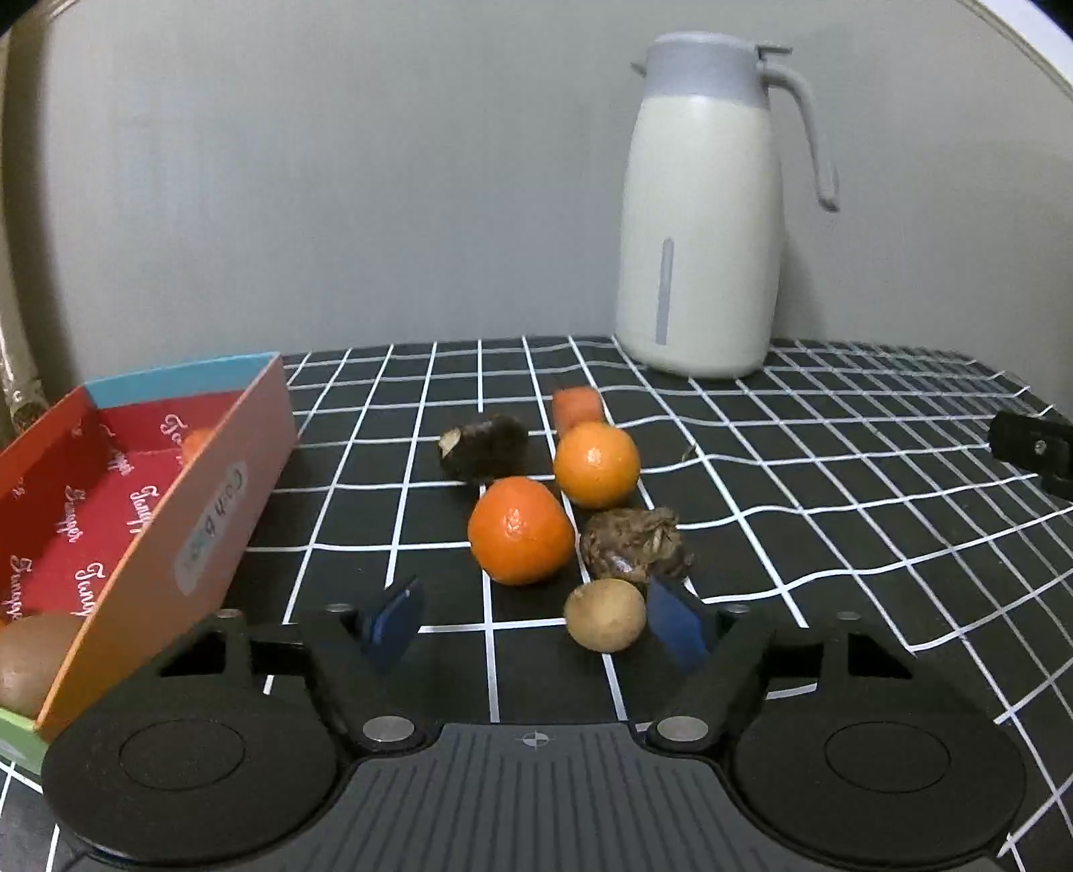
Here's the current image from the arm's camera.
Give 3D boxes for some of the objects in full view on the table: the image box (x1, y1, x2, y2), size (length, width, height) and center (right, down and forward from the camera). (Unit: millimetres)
1. small beige potato: [564, 578, 646, 653], [23, 20, 24], [22, 61, 151] mm

